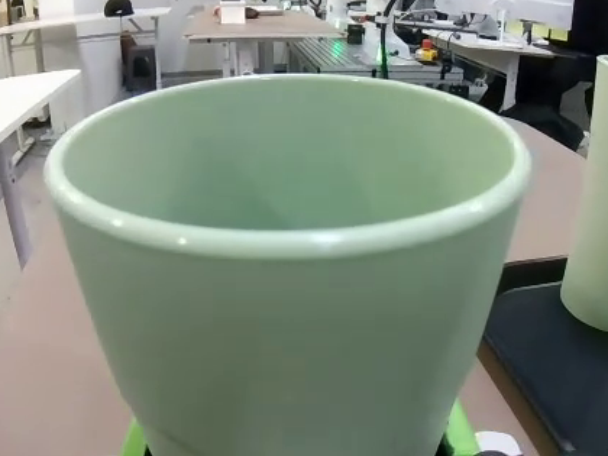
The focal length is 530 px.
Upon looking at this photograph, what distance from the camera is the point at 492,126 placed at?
0.09m

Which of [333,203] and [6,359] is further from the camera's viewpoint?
[6,359]

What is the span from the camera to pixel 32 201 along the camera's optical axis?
2.55 m

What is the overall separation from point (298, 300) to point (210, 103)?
2.64 inches

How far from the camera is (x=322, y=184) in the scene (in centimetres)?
12.1

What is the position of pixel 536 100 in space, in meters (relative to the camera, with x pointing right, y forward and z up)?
(1.090, 2.250, 0.596)

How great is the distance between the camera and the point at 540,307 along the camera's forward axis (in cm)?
31.1

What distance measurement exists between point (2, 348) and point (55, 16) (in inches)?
141.44

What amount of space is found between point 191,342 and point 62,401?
0.22 m

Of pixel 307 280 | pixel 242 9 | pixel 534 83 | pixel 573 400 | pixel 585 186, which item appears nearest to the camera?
pixel 307 280

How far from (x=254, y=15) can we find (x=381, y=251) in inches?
91.87

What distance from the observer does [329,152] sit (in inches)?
4.63

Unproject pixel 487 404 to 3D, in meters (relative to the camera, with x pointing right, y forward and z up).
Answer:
(0.092, 0.243, -0.089)

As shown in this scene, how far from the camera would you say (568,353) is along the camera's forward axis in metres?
0.27

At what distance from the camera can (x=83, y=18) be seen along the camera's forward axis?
2.78 m

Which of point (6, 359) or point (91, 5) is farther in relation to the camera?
point (91, 5)

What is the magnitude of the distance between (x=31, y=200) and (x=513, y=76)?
2486 millimetres

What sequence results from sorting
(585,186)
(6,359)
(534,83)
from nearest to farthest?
(6,359) → (585,186) → (534,83)

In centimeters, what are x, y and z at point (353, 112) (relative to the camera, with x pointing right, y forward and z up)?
(1.1, 11.3, 2.5)

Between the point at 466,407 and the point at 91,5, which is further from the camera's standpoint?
the point at 91,5

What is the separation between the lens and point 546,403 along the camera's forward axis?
0.24 metres

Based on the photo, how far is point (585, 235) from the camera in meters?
0.28

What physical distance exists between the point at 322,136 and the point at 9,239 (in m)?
2.48
